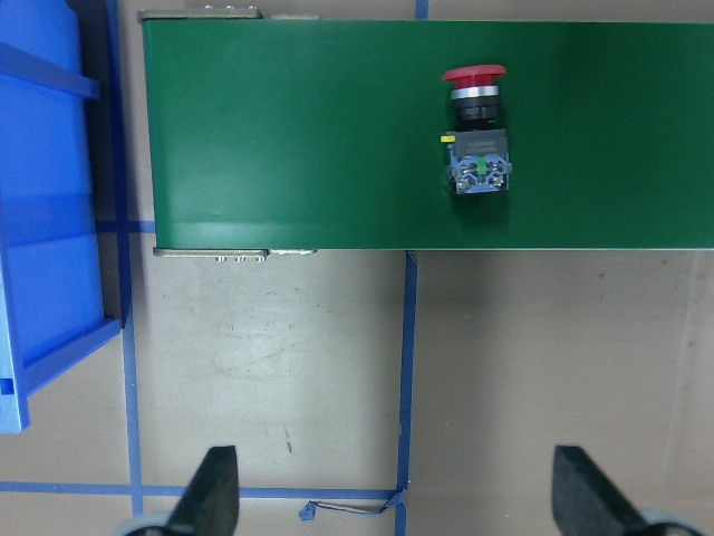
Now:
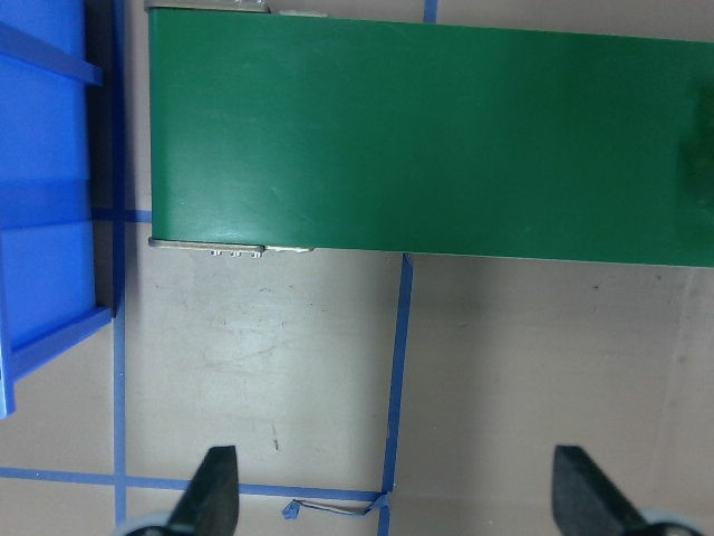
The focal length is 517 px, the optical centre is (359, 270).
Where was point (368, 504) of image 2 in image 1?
[384, 502]
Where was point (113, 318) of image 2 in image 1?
[122, 329]
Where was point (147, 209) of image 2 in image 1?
[150, 219]
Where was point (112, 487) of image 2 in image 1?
[129, 497]
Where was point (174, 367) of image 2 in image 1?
[185, 375]
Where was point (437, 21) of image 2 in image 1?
[429, 18]
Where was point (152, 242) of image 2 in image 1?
[156, 252]
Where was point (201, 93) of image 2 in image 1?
[197, 101]
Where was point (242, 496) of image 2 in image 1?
[258, 499]
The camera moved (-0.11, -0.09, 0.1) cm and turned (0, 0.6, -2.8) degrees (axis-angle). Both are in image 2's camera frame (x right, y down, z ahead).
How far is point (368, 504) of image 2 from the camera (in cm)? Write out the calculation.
Match in image 1: (384, 502)
Lens distortion: small
Without the rotation = (384, 502) rotated by (0, -0.6, 2.8) degrees = (367, 503)
Parallax in x = 367 − 368 = -1 px, too small to triangulate
Estimated depth ≈ 46.9 cm
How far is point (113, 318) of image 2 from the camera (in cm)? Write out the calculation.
Match in image 1: (122, 329)
Lens distortion: small
Without the rotation = (122, 329) rotated by (0, -0.6, 2.8) degrees = (113, 317)
Parallax in y = 317 − 318 = -1 px, too small to triangulate
Estimated depth ≈ 43.8 cm
